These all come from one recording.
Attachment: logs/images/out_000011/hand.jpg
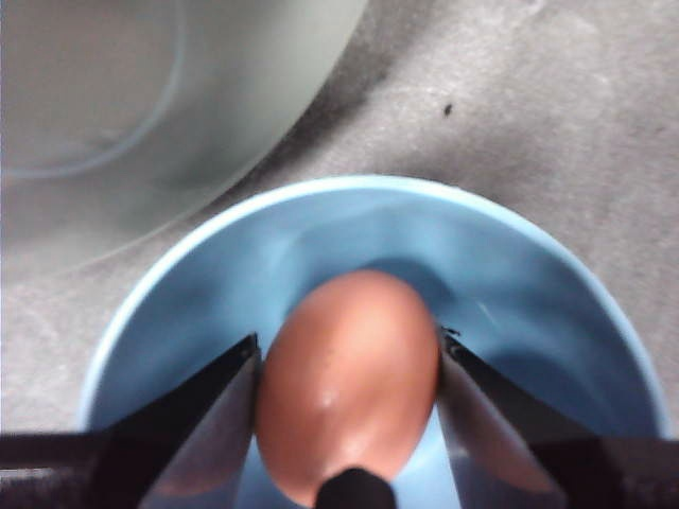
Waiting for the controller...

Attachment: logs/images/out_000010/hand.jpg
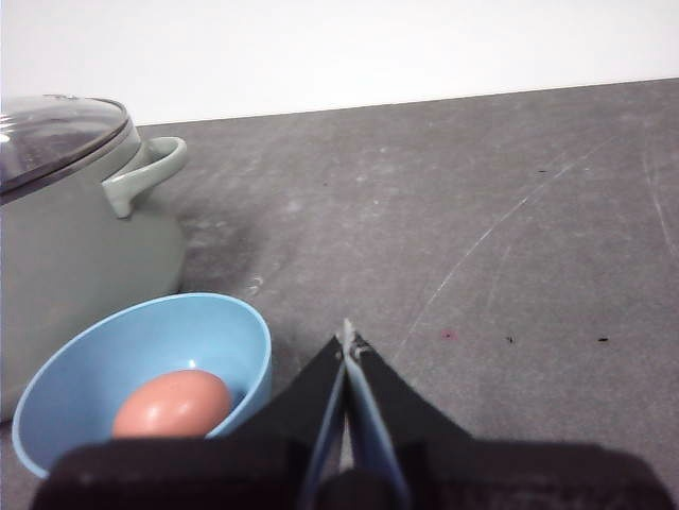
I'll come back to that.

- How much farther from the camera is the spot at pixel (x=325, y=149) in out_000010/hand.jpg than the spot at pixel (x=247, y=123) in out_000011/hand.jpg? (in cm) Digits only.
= 51.5
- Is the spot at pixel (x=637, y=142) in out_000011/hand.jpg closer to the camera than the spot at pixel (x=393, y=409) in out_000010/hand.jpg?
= nope
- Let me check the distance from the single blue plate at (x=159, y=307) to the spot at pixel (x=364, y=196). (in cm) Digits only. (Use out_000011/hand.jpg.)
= 5.1
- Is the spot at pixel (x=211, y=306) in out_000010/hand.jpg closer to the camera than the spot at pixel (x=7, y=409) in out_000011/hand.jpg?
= nope
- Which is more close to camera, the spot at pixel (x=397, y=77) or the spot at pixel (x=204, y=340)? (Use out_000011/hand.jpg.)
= spot at pixel (x=204, y=340)
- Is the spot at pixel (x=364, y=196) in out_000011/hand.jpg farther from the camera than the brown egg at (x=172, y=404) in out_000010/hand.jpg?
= nope
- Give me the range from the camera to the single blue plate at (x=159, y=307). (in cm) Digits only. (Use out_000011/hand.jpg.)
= 10.5
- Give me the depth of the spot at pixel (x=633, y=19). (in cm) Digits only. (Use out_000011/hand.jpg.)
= 15.5
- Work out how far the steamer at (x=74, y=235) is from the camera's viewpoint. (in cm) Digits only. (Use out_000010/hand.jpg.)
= 26.5
